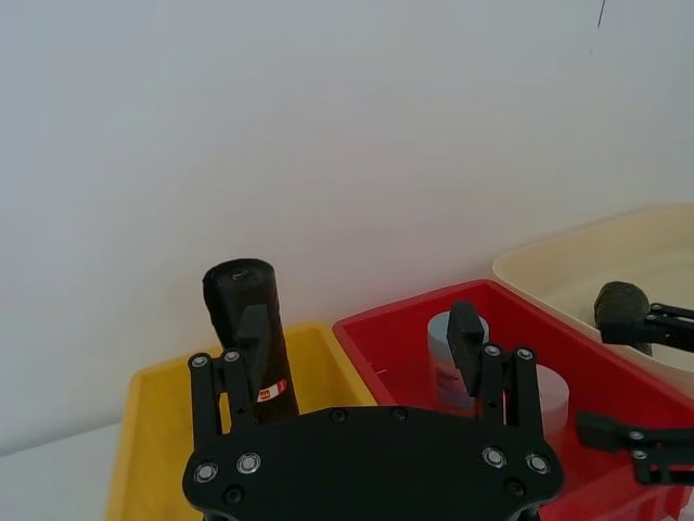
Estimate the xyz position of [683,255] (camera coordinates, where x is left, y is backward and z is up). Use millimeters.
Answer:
(-465, -582, 9)

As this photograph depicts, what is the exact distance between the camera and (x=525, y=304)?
0.408 metres

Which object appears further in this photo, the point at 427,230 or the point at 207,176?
the point at 427,230

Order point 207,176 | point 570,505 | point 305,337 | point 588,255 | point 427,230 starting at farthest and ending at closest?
point 588,255 → point 427,230 → point 305,337 → point 207,176 → point 570,505

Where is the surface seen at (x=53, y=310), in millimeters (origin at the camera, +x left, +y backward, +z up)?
(248, -358, -41)

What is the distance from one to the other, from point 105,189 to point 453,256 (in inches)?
13.72

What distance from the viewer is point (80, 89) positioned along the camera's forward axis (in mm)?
305

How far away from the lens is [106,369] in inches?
15.75

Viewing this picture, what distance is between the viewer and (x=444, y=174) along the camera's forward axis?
0.440 m

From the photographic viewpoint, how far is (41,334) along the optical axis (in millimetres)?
364

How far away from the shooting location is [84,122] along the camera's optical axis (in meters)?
0.310

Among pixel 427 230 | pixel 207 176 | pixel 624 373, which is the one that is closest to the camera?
pixel 624 373

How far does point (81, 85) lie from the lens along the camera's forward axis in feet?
0.998

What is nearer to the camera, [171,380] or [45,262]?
[45,262]

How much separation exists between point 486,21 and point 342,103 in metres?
0.161

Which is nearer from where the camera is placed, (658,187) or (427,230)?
(427,230)

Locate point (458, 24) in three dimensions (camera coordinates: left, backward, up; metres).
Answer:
(-0.103, -0.387, 0.217)

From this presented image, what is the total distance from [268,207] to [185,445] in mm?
233

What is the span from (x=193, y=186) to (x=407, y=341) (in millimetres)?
250

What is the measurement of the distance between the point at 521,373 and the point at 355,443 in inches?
2.52

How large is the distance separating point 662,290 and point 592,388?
10.52 inches

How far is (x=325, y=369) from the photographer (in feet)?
1.312

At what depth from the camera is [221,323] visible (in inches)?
11.36
